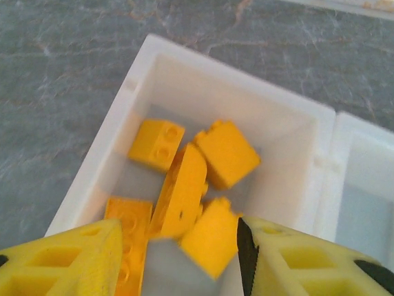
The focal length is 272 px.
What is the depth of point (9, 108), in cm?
21.3
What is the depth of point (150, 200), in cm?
20.4
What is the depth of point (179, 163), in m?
0.18
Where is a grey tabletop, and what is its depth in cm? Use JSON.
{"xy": [25, 68], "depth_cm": 22.4}
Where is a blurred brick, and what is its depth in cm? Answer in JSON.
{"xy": [209, 244], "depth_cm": 17.0}
